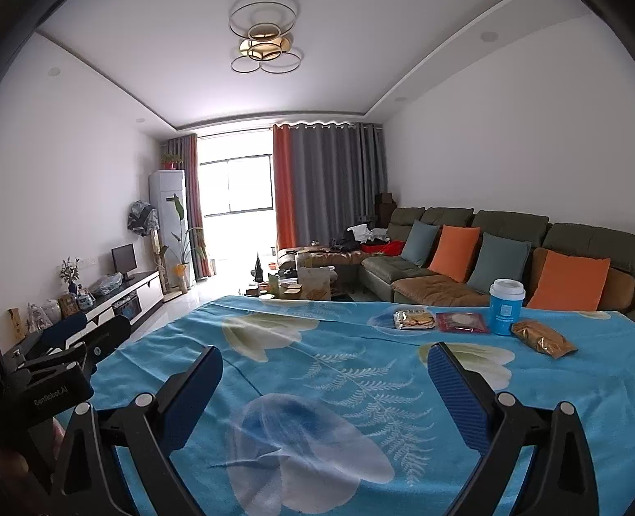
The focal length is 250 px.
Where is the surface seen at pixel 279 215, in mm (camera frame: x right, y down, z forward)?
(-565, -645, 3727)

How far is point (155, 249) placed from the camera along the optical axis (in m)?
2.79

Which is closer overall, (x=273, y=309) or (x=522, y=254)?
(x=273, y=309)

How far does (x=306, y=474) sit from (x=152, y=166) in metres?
4.09

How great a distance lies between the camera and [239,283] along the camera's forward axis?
10.916ft

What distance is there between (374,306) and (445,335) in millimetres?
144

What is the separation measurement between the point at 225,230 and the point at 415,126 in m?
3.20

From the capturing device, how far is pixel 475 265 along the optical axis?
5.062 feet

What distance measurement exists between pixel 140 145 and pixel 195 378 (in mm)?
3851

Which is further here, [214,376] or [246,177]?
[246,177]

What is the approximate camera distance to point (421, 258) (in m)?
2.09

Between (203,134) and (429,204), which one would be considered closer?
(429,204)

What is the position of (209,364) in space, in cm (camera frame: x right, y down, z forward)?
(-4.4, 4.3, 9.0)

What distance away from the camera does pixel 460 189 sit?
2109 millimetres

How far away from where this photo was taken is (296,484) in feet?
0.41

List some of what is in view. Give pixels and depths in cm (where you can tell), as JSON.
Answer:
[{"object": "blue paper cup", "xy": [505, 306], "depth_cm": 28.2}, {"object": "red packet", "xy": [463, 321], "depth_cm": 34.1}, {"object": "clear biscuit packet", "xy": [412, 319]}, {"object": "blue flowered cloth", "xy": [305, 363], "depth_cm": 28.8}, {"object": "green sofa", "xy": [515, 224], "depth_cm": 131.5}, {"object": "gold snack bag", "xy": [542, 342]}]

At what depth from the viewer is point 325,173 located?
12.208ft

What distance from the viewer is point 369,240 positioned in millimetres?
3014
